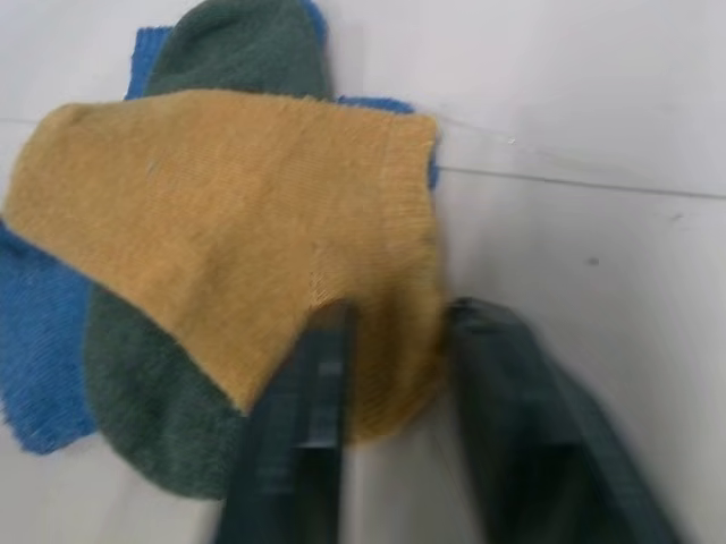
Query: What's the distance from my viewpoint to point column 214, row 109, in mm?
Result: 124 millimetres
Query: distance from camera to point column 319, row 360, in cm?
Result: 7.1 centimetres
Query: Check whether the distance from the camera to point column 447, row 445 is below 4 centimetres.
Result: no
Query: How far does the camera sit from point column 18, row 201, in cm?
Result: 11.8 centimetres
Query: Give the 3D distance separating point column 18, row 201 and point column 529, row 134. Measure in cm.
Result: 13.8 centimetres
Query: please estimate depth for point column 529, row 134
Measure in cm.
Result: 12.1 centimetres
